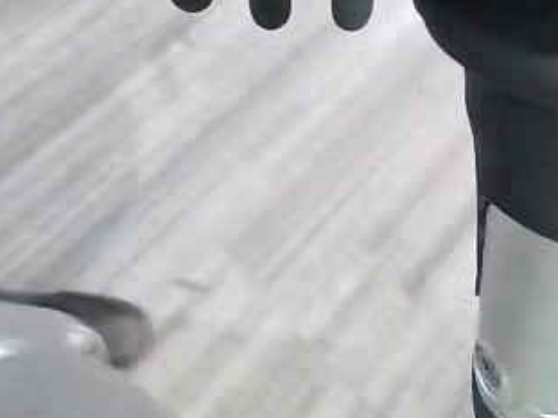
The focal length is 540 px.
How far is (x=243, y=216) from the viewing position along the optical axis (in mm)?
607

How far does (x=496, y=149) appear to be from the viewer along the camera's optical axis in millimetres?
77

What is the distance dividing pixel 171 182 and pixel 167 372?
0.636 ft

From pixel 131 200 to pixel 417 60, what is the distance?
383 millimetres

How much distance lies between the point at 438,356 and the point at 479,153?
2.045 feet

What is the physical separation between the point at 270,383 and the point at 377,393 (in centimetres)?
12.8

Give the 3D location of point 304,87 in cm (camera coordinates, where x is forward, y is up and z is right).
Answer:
(62.9, 14.5, 3.0)

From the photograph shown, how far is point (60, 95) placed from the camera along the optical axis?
56.6 cm

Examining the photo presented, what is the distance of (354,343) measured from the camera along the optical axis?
632 millimetres

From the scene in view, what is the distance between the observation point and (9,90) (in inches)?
21.91

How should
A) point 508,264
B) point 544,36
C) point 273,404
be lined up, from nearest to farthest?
point 544,36, point 508,264, point 273,404

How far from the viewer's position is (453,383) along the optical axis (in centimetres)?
66.0

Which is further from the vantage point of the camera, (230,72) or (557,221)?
(230,72)

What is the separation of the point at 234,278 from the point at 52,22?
0.33 metres

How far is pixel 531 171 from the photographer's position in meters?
0.07

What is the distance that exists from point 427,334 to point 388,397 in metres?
0.09

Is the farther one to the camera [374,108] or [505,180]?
[374,108]

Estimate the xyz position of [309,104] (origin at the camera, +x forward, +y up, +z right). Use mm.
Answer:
(630, 123, 37)

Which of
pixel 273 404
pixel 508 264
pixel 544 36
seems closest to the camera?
pixel 544 36

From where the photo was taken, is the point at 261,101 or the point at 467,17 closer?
the point at 467,17

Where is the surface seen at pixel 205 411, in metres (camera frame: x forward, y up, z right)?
(0.593, -0.207, -0.073)

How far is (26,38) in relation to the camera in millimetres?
561

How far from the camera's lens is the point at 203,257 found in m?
0.60
